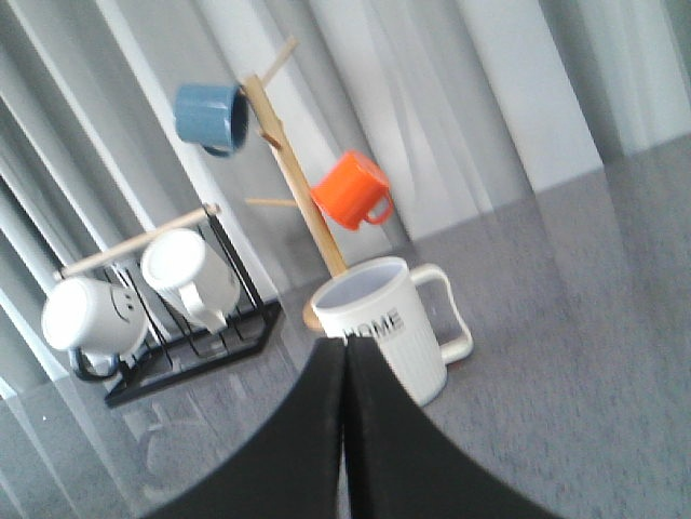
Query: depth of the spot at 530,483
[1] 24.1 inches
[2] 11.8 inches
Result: [2] 11.8 inches
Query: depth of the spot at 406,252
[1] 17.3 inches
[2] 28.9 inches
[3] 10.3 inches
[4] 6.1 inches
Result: [2] 28.9 inches
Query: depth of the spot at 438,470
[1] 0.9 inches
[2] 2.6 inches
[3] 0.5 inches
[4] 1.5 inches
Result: [2] 2.6 inches
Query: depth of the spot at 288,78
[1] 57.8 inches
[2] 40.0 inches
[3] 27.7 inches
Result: [3] 27.7 inches
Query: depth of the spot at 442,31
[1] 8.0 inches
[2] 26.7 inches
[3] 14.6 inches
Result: [2] 26.7 inches
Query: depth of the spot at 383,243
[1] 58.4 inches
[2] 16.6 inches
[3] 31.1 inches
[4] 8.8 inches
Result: [3] 31.1 inches
